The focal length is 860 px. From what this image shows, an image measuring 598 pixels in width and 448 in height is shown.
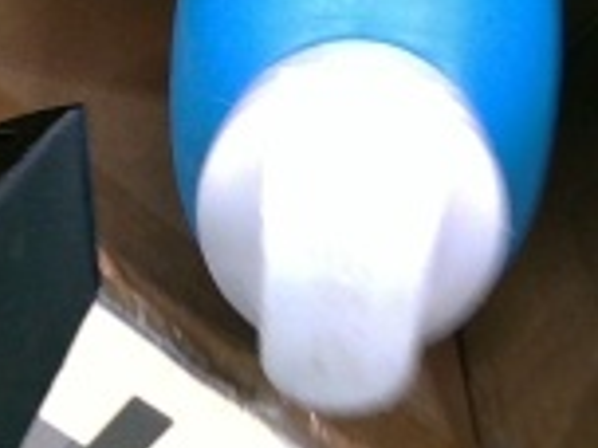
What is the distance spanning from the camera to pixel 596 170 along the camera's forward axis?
0.205 metres

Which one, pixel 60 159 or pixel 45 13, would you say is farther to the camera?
pixel 45 13

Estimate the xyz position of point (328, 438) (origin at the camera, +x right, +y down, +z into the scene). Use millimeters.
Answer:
(5, 36, 148)

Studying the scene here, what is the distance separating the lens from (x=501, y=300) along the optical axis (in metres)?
0.206

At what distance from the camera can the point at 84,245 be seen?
10.1 cm

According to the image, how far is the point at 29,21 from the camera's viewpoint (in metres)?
0.169

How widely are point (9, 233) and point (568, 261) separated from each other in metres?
0.143

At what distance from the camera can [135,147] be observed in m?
0.163

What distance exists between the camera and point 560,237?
0.663 feet

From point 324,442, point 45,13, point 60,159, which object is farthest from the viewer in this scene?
point 45,13

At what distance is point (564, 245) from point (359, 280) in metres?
0.125

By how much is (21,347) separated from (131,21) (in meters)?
0.131

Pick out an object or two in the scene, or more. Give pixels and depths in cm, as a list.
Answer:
- blue bottle (375, 1): 10.4 cm

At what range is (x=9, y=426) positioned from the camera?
0.278ft

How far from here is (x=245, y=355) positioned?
0.141 m

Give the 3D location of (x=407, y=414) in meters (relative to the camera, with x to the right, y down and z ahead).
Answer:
(0.021, 0.037, 0.170)

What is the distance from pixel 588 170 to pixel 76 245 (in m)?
0.147
